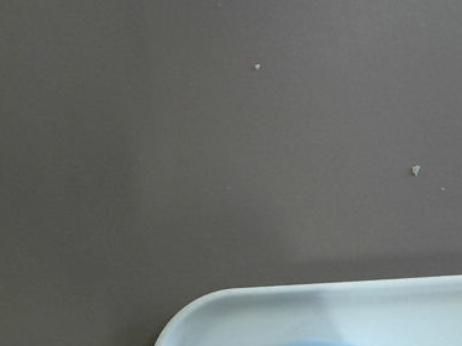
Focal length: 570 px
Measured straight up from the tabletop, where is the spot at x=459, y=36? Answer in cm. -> Approx. 0.0 cm.
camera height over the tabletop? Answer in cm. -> Approx. 24.0 cm.
